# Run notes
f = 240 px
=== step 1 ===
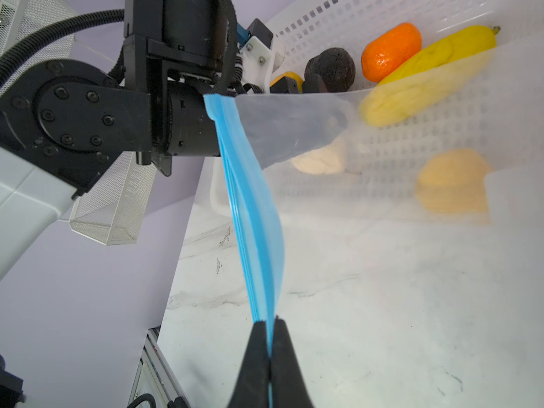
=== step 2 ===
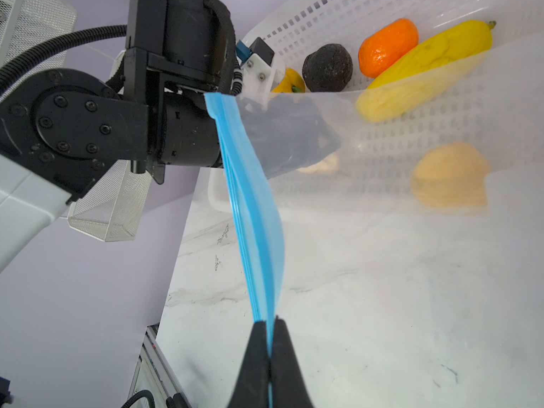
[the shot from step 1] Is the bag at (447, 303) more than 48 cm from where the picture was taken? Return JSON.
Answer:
{"estimate": false}
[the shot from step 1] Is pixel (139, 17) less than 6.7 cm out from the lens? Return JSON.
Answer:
{"estimate": false}
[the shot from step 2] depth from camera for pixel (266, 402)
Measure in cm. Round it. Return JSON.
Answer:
{"estimate_cm": 6}
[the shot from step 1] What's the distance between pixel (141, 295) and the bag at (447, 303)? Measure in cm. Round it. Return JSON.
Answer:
{"estimate_cm": 64}
